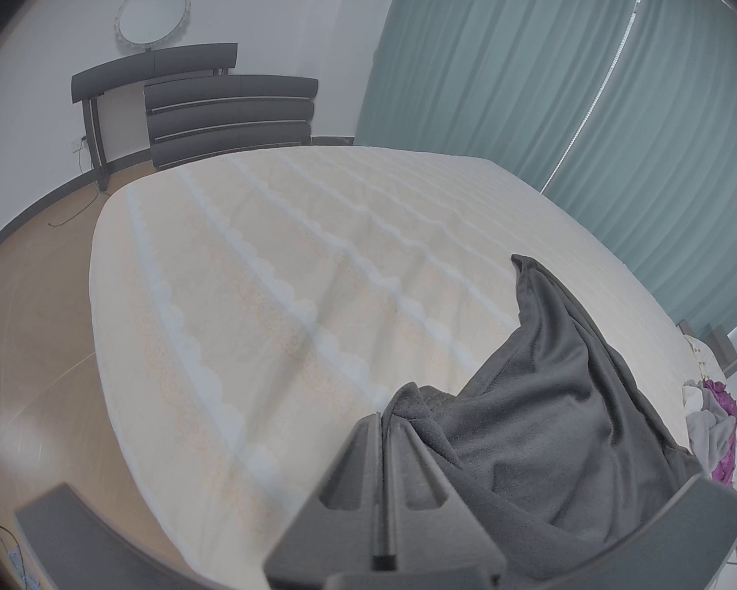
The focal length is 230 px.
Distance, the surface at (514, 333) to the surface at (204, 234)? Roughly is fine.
About 31cm apart.

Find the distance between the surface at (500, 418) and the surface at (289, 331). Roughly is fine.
That's roughly 15cm.

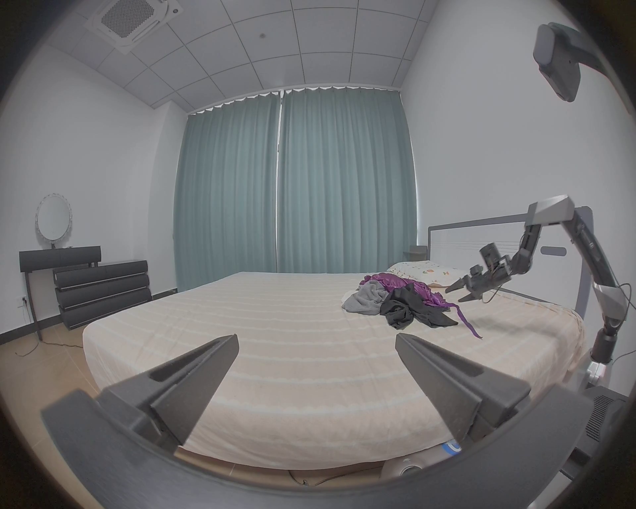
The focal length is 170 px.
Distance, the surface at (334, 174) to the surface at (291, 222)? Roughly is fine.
About 77cm apart.

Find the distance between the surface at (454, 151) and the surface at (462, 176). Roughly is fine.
That's roughly 25cm.

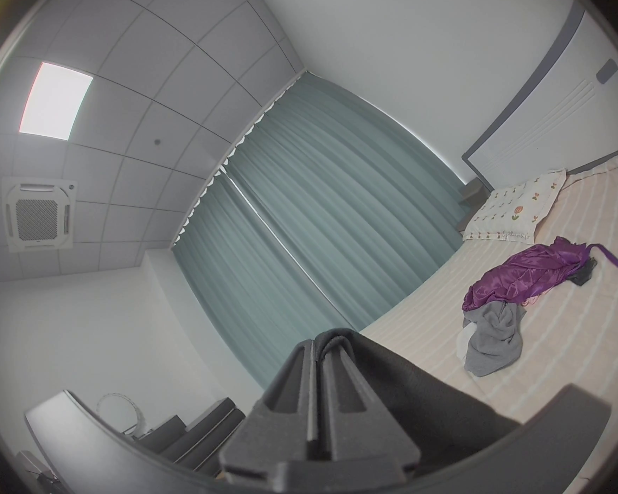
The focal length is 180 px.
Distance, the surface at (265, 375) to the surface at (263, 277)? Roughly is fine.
About 135cm apart.

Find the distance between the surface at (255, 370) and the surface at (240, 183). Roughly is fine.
That's roughly 243cm.

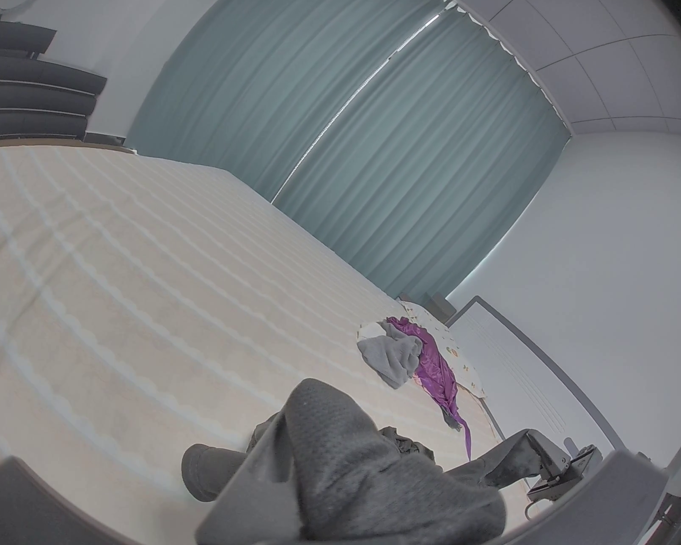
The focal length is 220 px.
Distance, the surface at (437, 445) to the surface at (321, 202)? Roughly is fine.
About 160cm apart.

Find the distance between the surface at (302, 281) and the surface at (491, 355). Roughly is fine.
That's roughly 126cm.

